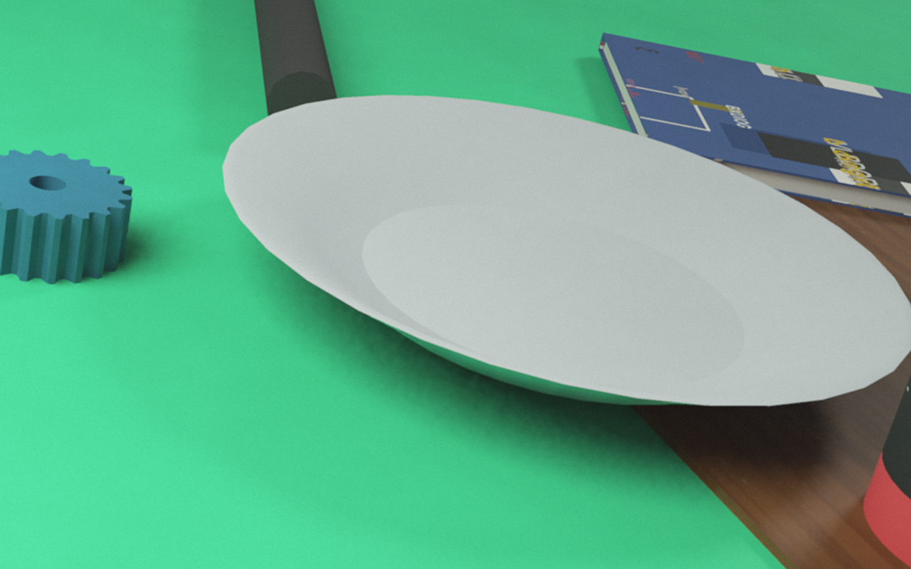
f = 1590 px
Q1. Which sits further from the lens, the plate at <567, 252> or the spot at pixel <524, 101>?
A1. the spot at pixel <524, 101>

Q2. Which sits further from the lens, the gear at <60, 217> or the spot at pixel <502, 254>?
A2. the spot at pixel <502, 254>

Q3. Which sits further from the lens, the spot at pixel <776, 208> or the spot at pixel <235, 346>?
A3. the spot at pixel <776, 208>

